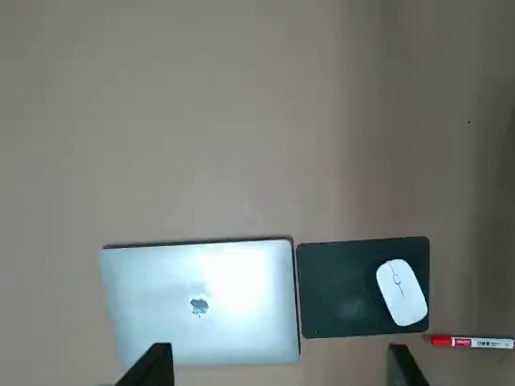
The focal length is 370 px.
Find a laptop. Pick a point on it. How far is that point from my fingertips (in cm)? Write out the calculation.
Where the fingertips would meet: pixel (283, 348), depth ≈ 15.6 cm
Laptop: pixel (213, 300), depth ≈ 58.4 cm
Forward = object depth - fingertip depth = 58.4 - 15.6 = 42.8 cm
Right of the fingertips ≈ -13.4 cm
Down from the fingertips ≈ 6.1 cm
Distance = √(forward² + right² + down²) = √(42.8² + (-13.4)² + 6.1²) = 45.3 cm
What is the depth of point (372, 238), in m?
0.568
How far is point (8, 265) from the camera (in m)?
0.585
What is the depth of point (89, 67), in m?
0.518
